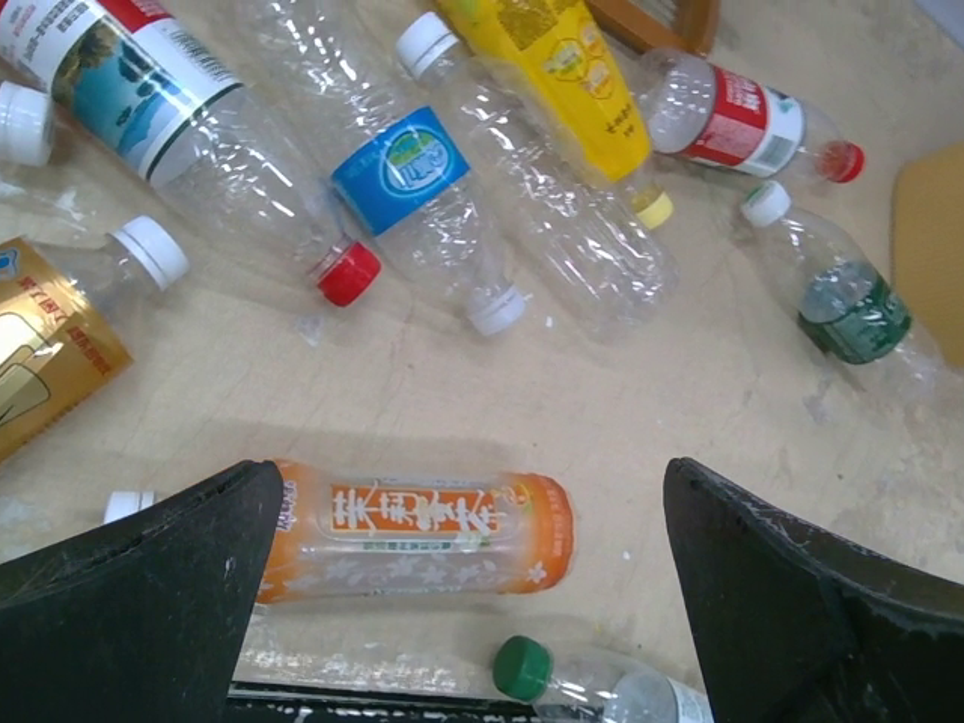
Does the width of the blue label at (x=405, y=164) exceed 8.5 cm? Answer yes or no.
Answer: no
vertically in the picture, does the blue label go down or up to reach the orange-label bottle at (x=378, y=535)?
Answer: down
